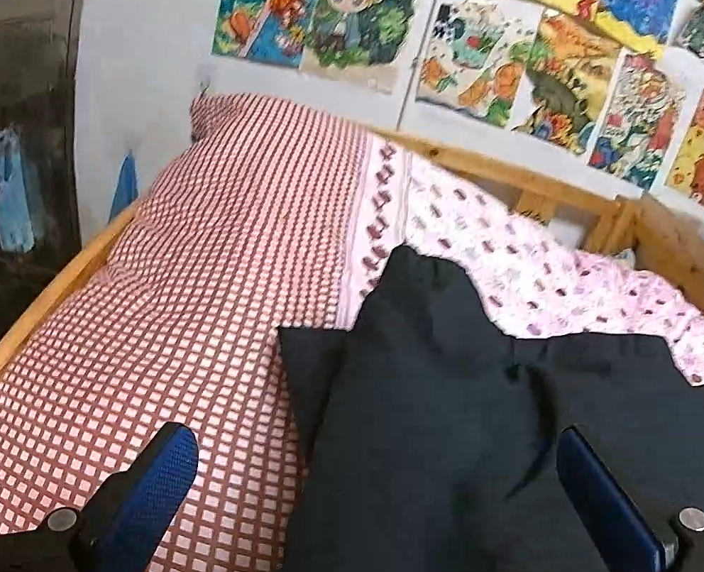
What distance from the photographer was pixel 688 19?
78.6 centimetres

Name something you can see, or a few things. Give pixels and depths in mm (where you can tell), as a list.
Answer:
- red checked cover (172, 341): 281 mm
- large dark navy garment (456, 448)

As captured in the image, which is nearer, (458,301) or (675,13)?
(458,301)

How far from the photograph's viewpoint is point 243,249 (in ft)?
1.21

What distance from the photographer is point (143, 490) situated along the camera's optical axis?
0.261 feet

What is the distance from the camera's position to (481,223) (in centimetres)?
59.6

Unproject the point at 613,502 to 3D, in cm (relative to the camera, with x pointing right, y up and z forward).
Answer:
(5.4, -4.5, 7.2)

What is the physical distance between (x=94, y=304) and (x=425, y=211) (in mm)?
403

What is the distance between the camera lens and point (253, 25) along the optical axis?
0.93 m

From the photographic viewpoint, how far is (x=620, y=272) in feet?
2.18

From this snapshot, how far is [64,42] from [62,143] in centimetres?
32.5

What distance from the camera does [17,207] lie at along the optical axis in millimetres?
1203

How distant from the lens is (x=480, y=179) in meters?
1.08

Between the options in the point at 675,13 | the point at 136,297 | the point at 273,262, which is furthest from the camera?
the point at 675,13

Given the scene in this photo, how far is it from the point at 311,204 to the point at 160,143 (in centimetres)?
88.2

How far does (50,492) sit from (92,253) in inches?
10.18

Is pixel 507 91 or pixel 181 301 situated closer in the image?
pixel 181 301

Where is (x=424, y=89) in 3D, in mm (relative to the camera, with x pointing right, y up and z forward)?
(175, 492, 1008)
